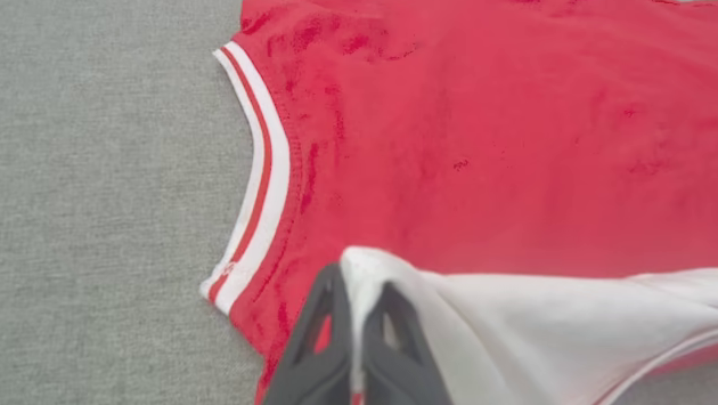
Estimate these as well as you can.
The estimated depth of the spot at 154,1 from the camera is 344 millimetres.
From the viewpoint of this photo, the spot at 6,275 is 205 millimetres away.
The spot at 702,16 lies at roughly 392 millimetres from the camera.
